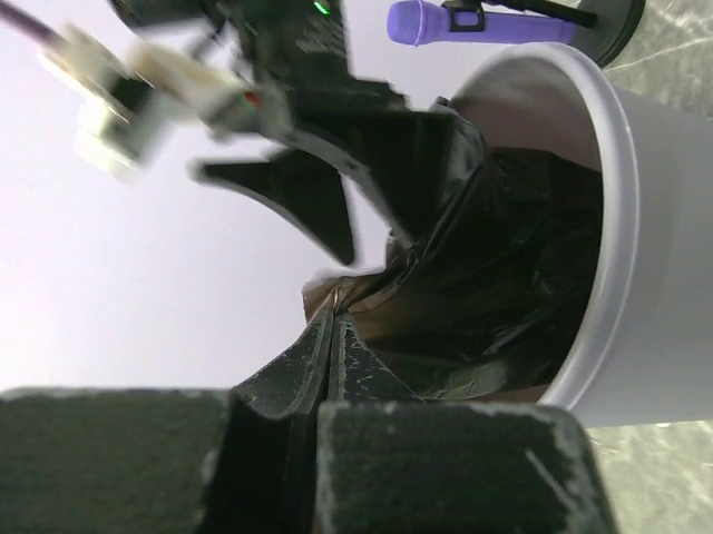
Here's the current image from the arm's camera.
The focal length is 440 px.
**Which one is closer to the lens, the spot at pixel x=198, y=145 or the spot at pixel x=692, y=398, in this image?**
the spot at pixel x=692, y=398

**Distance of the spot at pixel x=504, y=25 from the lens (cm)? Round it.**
51 centimeters

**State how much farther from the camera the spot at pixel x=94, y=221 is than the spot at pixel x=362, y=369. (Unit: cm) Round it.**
48 centimeters

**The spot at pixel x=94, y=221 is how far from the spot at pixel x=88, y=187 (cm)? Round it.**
5 centimeters

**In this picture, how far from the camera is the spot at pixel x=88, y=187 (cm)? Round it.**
57 centimeters

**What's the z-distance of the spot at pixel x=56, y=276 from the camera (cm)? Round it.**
56 centimeters

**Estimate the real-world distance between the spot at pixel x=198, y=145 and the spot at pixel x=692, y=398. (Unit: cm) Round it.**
60 centimeters

